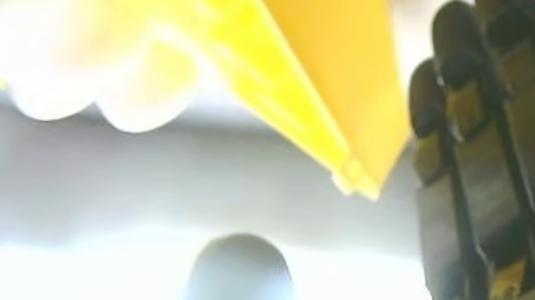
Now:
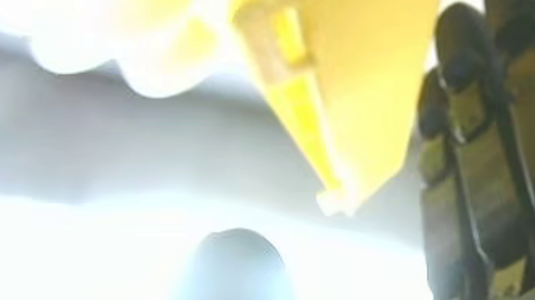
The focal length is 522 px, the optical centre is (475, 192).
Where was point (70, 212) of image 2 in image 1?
[62, 253]
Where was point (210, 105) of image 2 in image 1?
[189, 135]
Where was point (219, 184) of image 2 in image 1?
[205, 213]
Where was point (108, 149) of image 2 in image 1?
[94, 188]
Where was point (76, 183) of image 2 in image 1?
[66, 224]
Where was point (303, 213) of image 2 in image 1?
[290, 234]
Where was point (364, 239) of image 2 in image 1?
[353, 254]
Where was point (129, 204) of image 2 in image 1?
[119, 240]
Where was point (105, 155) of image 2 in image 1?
[92, 195]
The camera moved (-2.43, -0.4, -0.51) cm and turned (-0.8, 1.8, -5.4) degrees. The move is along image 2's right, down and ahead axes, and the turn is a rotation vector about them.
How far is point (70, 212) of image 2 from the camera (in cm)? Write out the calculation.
In image 1: (62, 253)
Lens distortion: small
With the camera's turn undone = (62, 253) rotated by (0.8, -1.8, 5.4) degrees = (31, 206)
Shift in x = 31 − 70 = -39 px
Pixels from centre = 31 − 475 = -444 px
Depth = (focal length × move right − pixels from centre × move ahead) ÷ shift = (522 × (-2.43) − (-444) × (-0.51)) ÷ (-39) = (-1268.46 − 226.44) ÷ (-39) = -1494.9 ÷ (-39) = 38.3 cm
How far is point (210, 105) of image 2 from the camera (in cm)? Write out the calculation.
In image 1: (189, 135)
Lens distortion: small
With the camera's turn undone = (189, 135) rotated by (0.8, -1.8, 5.4) degrees = (174, 99)
Shift in x = 174 − 210 = -36 px
Pixels from centre = 174 − 475 = -301 px
Depth = (focal length × move right − pixels from centre × move ahead) ÷ shift = (522 × (-2.43) − (-301) × (-0.51)) ÷ (-36) = (-1268.46 − 153.51) ÷ (-36) = -1421.97 ÷ (-36) = 39.5 cm
